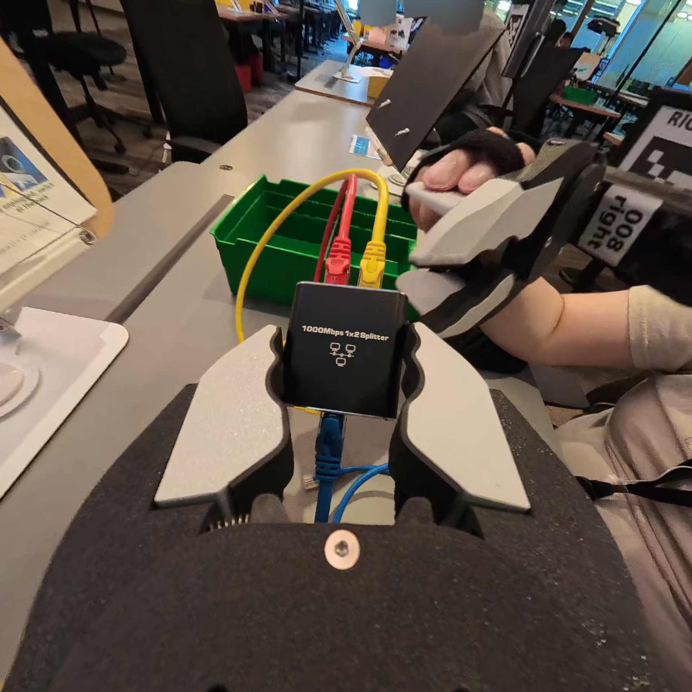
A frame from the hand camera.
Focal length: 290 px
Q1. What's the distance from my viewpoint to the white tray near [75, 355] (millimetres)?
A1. ~326 millimetres

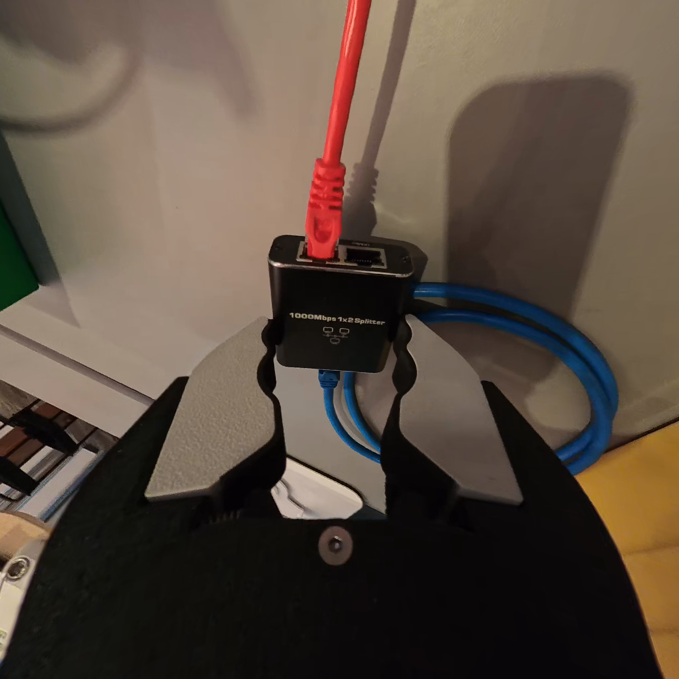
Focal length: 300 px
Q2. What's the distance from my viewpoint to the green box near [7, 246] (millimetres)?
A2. ~200 millimetres

